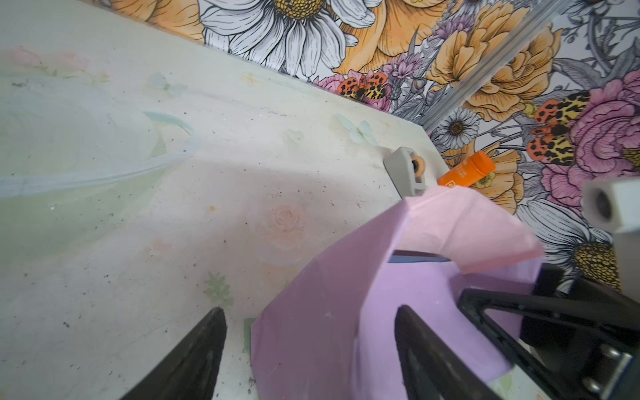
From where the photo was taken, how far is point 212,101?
339mm

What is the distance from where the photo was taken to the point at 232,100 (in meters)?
0.362

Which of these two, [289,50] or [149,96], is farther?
[289,50]

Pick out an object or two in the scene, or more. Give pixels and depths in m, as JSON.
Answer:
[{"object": "gift box", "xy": [415, 257], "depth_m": 0.166}]

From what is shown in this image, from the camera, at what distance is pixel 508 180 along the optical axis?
608mm

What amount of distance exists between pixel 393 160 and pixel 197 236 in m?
0.390

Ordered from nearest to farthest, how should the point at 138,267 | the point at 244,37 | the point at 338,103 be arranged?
the point at 138,267
the point at 244,37
the point at 338,103

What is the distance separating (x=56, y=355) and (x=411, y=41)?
71.9 centimetres

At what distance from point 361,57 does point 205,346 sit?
0.606 m

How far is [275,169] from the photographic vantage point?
328 millimetres

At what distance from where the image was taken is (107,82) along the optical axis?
0.887 feet

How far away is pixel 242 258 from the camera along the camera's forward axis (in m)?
0.238

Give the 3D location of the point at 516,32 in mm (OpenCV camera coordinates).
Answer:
(534, -390, 585)

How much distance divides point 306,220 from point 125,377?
21.0 centimetres

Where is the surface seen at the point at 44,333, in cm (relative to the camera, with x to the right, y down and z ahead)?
(-17.8, 8.8, 14.9)

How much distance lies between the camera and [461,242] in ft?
0.564

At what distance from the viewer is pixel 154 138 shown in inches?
10.28

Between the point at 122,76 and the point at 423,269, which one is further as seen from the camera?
the point at 122,76
